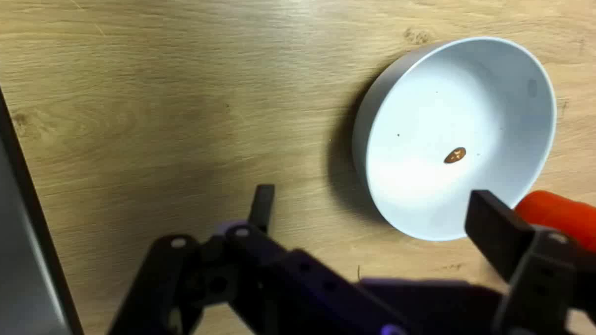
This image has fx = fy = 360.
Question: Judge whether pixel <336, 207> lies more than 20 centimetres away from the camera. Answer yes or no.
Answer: Yes.

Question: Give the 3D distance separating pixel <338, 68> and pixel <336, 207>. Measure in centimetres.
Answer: Approximately 14 centimetres.

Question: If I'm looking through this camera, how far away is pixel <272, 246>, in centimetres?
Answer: Approximately 11 centimetres.

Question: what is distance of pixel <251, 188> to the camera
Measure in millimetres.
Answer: Approximately 334 millimetres.

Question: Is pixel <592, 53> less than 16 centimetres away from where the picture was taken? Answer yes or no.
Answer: No.

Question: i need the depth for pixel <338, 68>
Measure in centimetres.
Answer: Approximately 31 centimetres.

